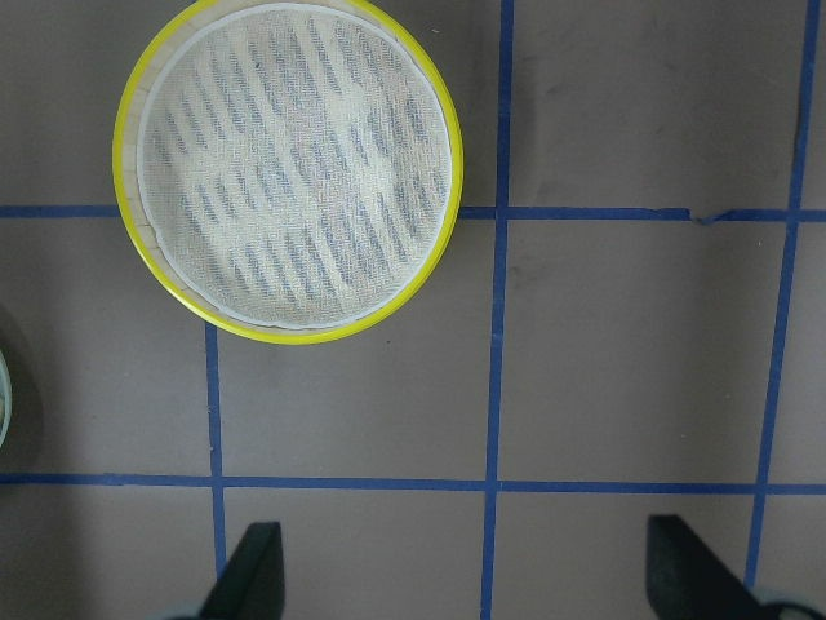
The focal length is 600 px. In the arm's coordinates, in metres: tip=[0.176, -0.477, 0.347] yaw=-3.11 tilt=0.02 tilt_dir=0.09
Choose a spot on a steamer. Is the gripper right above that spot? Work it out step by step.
Steamer: pixel (291, 169)
Where the gripper would land: (438, 332)
Gap right in the image ≈ -0.099 m
Gap up in the image ≈ 0.127 m
Image right, in the arm's axes = (cos(yaw), sin(yaw)) = (cos(-3.11), sin(-3.11)) = (-1.000, -0.032)
Image up, in the arm's axes = (-sin(yaw), cos(yaw)) = (0.032, -1.000)
Move = gap right × image right + gap up × image up = -0.099 × (-1.000, -0.032) + 0.127 × (0.032, -1.000) = (0.103, -0.124) m
New position = tip + move = (0.176, -0.477) + (0.103, -0.124) = (0.279, -0.601) m
Length of the move = √(0.103² + (-0.124)²) = 0.161 m
Lined up (within 0.02 m)? 0.161 ≥ 0.02, so no
